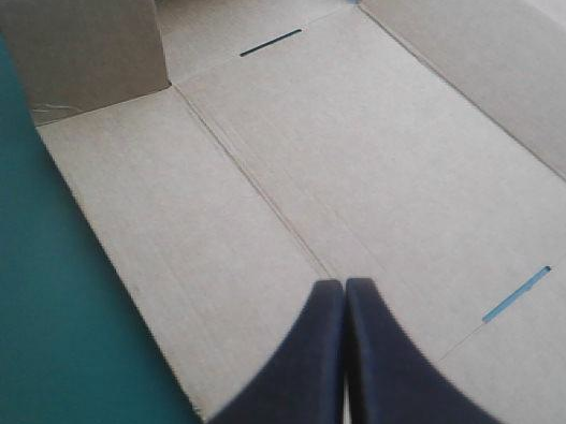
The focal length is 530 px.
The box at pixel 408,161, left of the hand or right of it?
right
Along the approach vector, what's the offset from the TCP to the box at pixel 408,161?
256 millimeters
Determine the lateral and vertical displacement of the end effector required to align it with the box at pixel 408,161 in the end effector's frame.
right by 50 millimeters, then down by 51 millimeters
